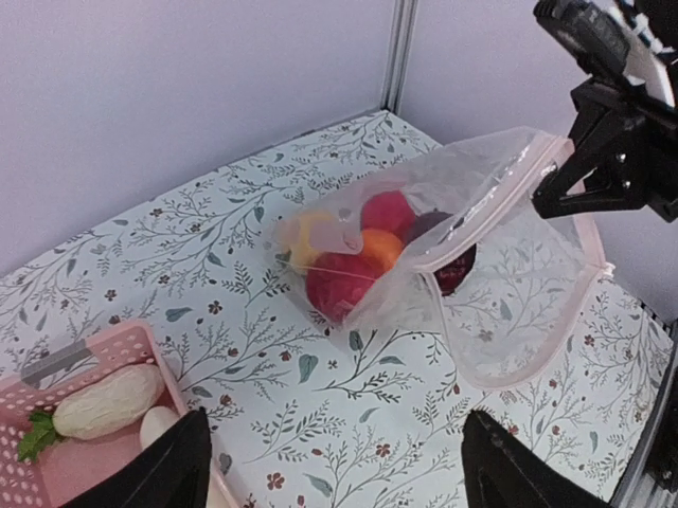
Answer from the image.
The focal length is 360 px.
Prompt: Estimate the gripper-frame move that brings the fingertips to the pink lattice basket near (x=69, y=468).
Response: Move 26.6 centimetres to the left, 21.6 centimetres down and 6.5 centimetres forward.

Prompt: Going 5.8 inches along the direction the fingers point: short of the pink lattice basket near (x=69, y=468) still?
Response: no

